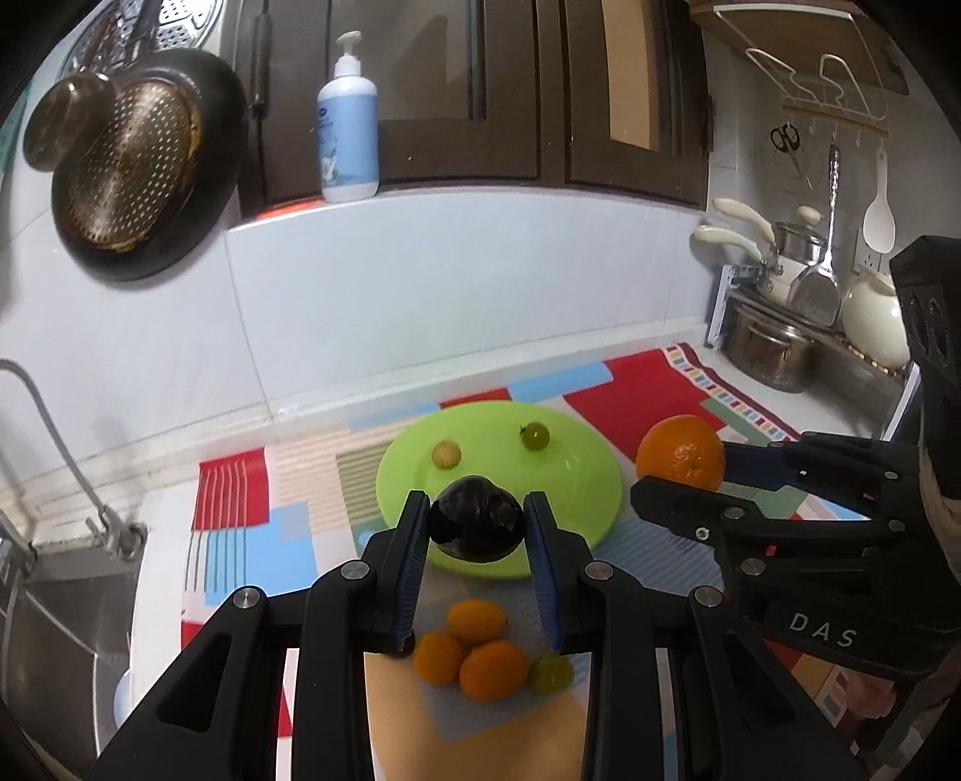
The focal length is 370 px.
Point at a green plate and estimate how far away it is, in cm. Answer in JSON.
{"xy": [575, 470], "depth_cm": 33.7}
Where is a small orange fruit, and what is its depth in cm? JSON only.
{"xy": [682, 449], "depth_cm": 12.7}
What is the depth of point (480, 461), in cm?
35.6
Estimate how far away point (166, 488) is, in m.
0.316
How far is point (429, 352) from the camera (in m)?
0.408
